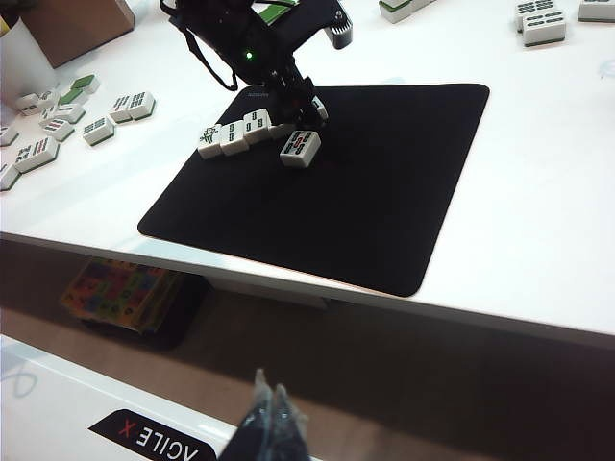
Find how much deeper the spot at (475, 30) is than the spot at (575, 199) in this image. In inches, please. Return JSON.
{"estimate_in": 7.9}

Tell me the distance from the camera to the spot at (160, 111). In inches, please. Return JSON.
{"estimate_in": 28.8}

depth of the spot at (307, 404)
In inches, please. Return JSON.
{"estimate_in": 44.8}

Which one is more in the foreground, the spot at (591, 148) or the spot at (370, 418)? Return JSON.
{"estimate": "spot at (591, 148)"}

